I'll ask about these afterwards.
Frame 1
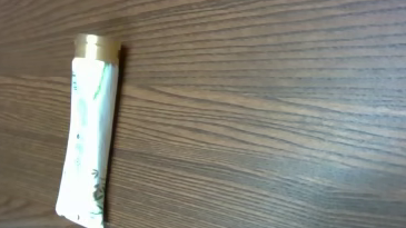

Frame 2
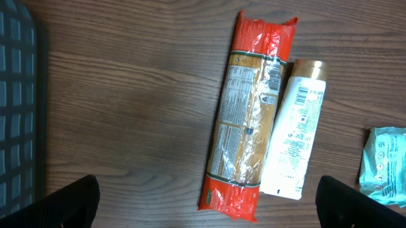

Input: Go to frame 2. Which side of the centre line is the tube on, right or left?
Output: Right
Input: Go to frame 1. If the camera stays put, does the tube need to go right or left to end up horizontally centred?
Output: Right
